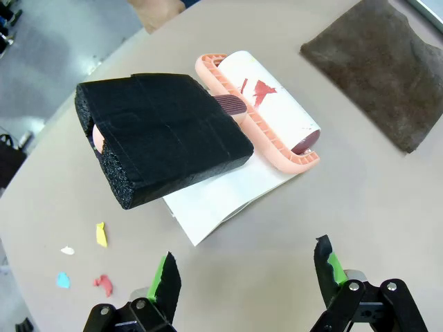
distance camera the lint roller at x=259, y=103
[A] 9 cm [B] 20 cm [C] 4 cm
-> [B] 20 cm
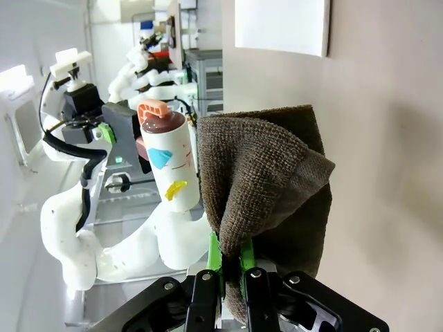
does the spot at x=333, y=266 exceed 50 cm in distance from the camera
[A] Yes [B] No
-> [B] No
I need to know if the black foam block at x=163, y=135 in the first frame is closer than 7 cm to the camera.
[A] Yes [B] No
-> [B] No
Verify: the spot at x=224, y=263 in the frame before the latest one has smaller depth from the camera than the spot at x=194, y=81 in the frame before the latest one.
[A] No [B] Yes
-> [A] No
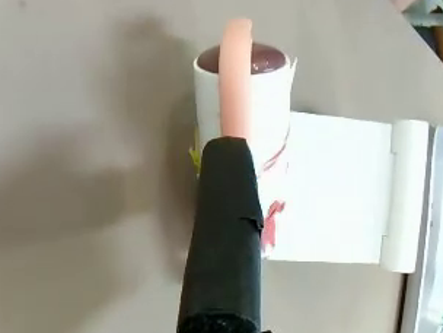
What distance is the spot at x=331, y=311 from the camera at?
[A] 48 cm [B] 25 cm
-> [A] 48 cm
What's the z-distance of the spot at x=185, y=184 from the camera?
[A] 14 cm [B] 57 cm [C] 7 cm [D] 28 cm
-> [D] 28 cm
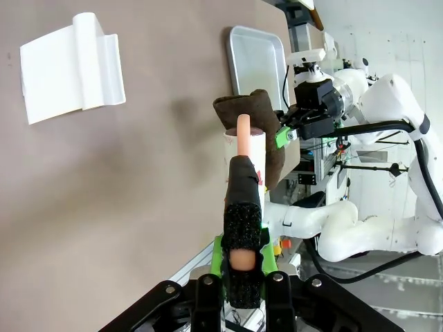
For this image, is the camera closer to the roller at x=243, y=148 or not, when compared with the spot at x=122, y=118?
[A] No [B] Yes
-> [B] Yes
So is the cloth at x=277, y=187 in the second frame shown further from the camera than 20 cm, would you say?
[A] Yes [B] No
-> [B] No
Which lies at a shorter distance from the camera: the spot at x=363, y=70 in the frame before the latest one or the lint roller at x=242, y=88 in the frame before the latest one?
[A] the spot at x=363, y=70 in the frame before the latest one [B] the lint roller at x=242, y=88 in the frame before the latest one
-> [B] the lint roller at x=242, y=88 in the frame before the latest one
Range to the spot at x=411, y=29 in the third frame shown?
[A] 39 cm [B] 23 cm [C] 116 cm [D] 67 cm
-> [D] 67 cm
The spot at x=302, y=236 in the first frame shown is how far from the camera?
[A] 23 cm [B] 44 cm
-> [A] 23 cm
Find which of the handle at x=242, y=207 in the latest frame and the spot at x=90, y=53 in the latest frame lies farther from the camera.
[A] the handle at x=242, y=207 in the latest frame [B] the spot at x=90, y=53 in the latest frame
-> [B] the spot at x=90, y=53 in the latest frame
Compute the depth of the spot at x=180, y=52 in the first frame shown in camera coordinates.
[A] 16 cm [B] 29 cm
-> [B] 29 cm
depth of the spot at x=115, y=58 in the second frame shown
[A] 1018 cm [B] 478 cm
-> [B] 478 cm
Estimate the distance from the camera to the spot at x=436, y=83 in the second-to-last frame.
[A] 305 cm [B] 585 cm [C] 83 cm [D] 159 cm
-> [C] 83 cm
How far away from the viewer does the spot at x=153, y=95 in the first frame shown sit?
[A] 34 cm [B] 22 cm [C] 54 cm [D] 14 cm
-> [D] 14 cm
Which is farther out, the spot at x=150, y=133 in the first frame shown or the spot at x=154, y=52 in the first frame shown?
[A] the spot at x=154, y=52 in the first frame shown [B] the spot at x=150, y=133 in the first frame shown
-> [A] the spot at x=154, y=52 in the first frame shown
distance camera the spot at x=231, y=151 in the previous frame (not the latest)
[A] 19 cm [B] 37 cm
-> [A] 19 cm
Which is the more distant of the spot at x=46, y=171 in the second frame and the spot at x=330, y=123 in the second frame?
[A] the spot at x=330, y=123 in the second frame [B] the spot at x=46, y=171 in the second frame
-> [B] the spot at x=46, y=171 in the second frame
